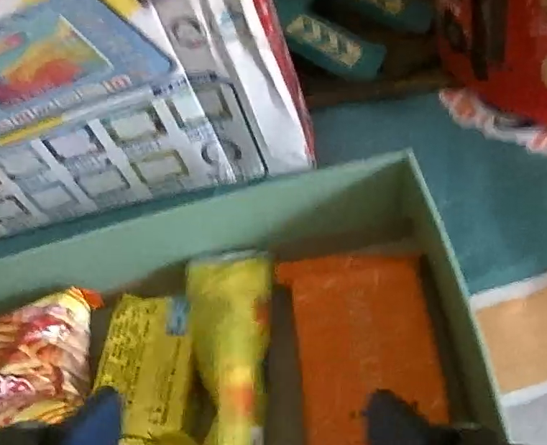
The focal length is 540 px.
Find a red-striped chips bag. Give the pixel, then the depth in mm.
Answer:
(31, 362), 229 mm

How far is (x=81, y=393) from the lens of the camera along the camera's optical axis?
0.233 m

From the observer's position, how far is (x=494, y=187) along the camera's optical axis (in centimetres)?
27.7

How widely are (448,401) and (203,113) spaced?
0.652 ft

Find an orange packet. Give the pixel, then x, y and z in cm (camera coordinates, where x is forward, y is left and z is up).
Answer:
[366,362], at (20.9, -3.8, -5.6)

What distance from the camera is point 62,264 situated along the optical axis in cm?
26.4

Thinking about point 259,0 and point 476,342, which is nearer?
point 476,342

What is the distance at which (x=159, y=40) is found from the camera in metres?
0.256

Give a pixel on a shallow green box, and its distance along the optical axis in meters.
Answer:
[444,259], 0.201 meters

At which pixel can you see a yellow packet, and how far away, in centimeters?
(146,370), 23.4 centimeters

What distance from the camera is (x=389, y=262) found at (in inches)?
9.42

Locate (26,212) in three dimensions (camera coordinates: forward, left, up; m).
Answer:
(0.353, 0.176, 0.010)

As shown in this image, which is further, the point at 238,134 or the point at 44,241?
the point at 44,241

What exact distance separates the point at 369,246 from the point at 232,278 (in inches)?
2.70

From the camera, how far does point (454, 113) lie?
320 mm

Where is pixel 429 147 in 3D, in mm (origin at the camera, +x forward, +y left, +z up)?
(311, -94, 46)

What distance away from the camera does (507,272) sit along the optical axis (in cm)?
24.5

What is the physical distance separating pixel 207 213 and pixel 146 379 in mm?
82

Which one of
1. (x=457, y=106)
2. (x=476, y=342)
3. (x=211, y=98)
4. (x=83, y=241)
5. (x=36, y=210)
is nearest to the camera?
(x=476, y=342)

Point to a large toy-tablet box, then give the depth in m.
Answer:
(50, 82), 0.269 m

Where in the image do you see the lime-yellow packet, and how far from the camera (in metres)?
[229,370], 0.212 metres

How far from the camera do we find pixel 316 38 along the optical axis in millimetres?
354

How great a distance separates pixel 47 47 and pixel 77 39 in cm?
1.7
